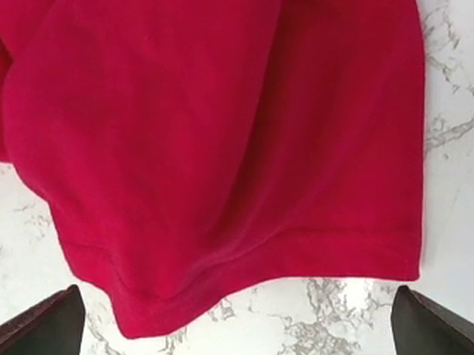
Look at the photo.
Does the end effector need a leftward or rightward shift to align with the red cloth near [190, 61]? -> My answer: left.
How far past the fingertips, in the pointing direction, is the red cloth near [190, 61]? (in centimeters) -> 7.0 cm from the fingertips.
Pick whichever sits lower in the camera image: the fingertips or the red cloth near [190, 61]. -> In the camera image, the fingertips appear lower than the red cloth near [190, 61].
